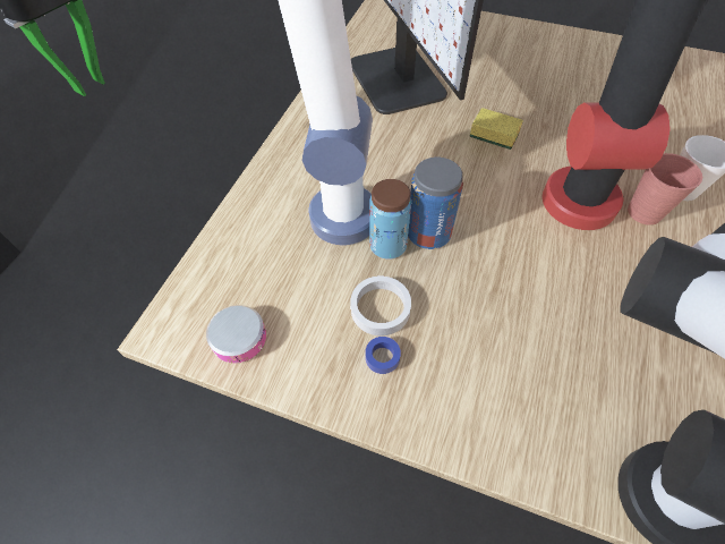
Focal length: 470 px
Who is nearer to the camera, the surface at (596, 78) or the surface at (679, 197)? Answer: the surface at (679, 197)
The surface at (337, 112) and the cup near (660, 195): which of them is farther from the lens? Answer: the cup near (660, 195)
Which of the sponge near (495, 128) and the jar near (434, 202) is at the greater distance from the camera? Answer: the sponge
